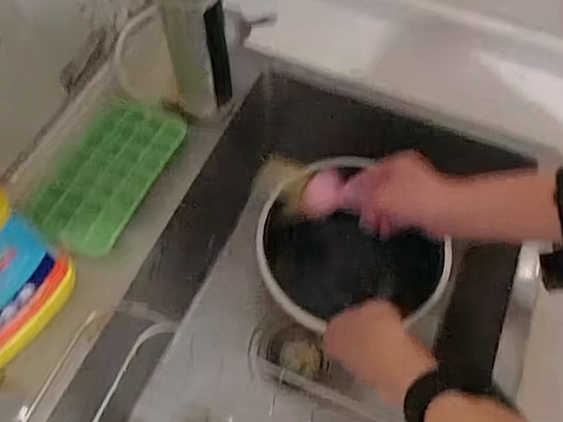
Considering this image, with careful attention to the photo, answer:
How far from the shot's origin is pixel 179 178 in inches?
22.39

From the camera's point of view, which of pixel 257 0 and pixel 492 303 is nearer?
pixel 492 303

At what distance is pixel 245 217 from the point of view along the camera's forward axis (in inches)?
26.74

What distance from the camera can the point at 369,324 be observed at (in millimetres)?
470

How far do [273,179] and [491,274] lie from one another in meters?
0.29

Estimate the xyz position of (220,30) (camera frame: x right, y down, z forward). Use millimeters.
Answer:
(-59, -175, 476)

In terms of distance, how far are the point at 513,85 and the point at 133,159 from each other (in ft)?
1.55

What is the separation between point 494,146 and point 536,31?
15.4cm

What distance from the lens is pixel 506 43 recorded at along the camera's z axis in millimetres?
612

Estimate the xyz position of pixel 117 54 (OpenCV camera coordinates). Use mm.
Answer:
(-200, -190, 599)

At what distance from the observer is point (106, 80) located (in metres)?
0.55

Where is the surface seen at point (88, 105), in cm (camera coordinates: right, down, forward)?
(-21.0, -11.4, 53.6)

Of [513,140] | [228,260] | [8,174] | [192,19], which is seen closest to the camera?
[192,19]

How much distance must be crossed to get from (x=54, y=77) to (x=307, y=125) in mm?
292

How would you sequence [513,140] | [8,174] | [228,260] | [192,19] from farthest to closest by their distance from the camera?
[228,260] → [513,140] → [8,174] → [192,19]

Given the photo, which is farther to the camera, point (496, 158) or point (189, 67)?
point (496, 158)

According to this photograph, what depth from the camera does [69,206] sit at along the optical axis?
1.691 ft

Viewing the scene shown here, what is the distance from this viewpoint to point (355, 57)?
0.73 m

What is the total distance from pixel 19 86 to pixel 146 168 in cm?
14.9

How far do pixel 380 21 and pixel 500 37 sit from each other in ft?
0.51

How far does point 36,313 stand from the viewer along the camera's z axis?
17.01 inches

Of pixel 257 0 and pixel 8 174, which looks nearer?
pixel 8 174

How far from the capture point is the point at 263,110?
1.988ft
